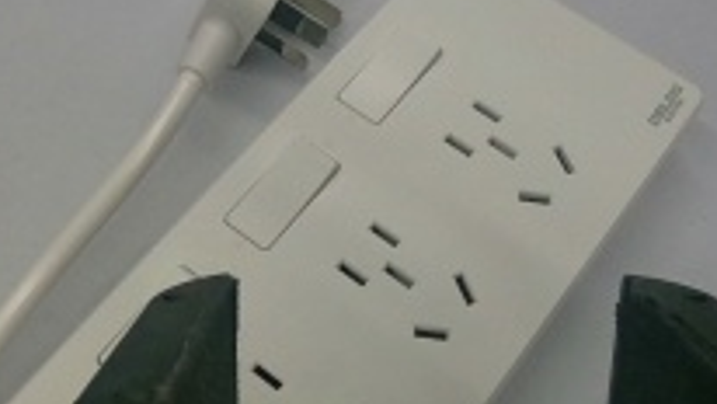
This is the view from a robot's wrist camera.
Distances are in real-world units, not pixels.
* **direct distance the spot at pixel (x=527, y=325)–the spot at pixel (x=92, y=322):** 100 mm
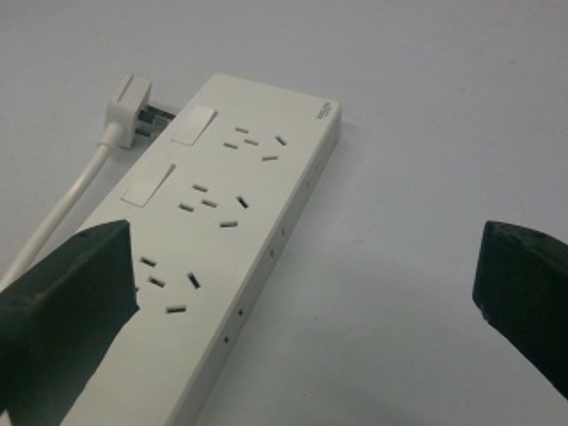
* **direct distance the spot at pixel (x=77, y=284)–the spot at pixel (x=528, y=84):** 293 mm
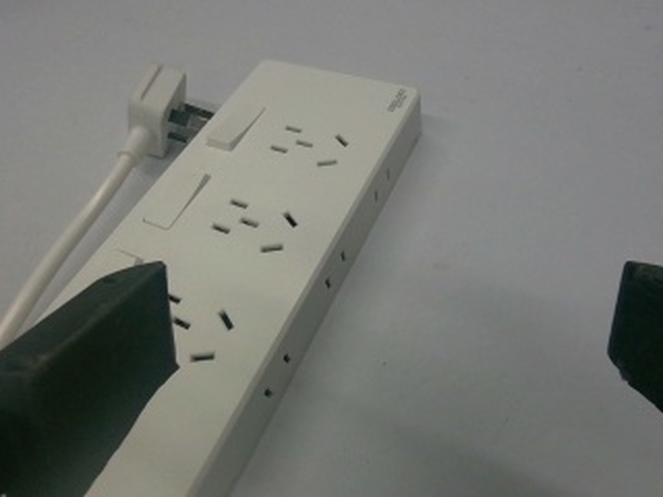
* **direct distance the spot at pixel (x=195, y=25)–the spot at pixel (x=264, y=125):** 154 mm
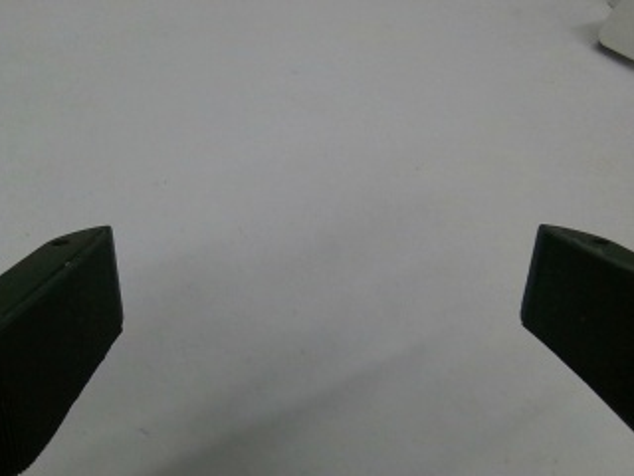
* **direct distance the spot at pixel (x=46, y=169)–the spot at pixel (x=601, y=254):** 175 mm
